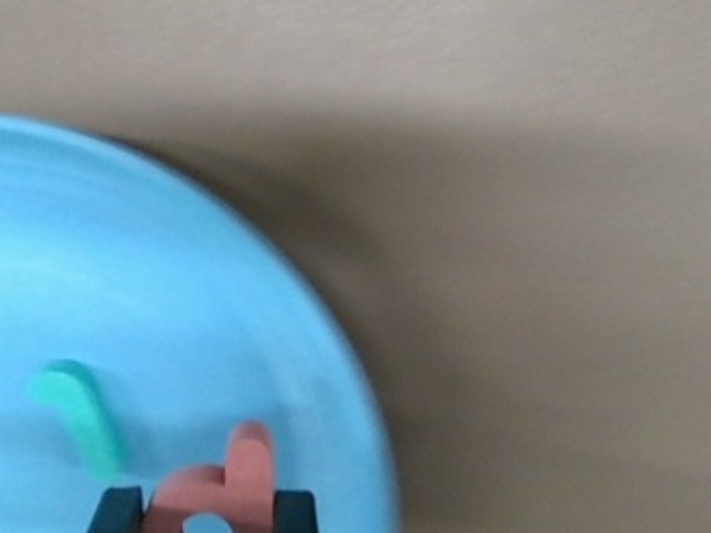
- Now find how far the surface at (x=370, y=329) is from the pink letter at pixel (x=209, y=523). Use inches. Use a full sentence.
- Going straight from the pink letter at pixel (x=209, y=523) to the surface at (x=370, y=329) covers 2.8 in.
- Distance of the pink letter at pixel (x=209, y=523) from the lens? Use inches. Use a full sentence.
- The camera sees the pink letter at pixel (x=209, y=523) at a depth of 5.9 in.
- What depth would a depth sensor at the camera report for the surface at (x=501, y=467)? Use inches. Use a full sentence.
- The camera is separated from the surface at (x=501, y=467) by 8.6 in.
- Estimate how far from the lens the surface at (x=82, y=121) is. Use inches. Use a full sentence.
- By my estimate, the surface at (x=82, y=121) is 7.6 in from the camera.
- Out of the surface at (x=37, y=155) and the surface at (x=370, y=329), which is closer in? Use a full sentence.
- Comparing the surface at (x=37, y=155) with the surface at (x=370, y=329), the nearer to the camera is the surface at (x=37, y=155).
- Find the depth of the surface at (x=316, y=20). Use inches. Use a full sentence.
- The surface at (x=316, y=20) has a depth from the camera of 7.5 in.
